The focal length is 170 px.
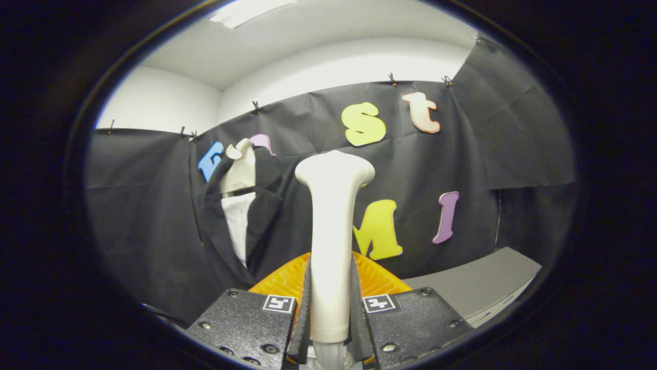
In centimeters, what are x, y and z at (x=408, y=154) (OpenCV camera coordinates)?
(32.9, -16.7, 66.1)

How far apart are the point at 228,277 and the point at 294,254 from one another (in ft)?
0.78

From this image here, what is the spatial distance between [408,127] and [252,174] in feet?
2.25

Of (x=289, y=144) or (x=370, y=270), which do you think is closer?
(x=370, y=270)

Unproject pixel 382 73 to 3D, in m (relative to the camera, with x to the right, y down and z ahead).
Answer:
(0.340, -0.909, 0.840)

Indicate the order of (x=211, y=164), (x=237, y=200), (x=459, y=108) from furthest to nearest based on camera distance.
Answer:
(x=211, y=164) → (x=459, y=108) → (x=237, y=200)

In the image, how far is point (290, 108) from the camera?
0.81m

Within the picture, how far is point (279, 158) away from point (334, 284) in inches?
12.39

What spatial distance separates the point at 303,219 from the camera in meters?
0.28

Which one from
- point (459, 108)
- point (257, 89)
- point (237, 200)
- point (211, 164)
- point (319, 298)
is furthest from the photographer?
point (257, 89)

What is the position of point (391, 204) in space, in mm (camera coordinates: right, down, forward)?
(247, 84, 670)

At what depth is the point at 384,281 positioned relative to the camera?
89 mm

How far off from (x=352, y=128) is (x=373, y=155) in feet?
0.59

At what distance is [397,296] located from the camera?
0.210 ft

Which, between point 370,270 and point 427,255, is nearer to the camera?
point 370,270

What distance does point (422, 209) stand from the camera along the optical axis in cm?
64.6

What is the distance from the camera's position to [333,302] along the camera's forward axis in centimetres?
8.7

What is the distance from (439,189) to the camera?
632 millimetres

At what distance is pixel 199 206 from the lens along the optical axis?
13.17 inches

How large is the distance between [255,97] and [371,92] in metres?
1.30

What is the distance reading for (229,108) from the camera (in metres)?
1.47

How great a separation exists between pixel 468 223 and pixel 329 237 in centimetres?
83.9

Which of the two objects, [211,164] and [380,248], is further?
[211,164]
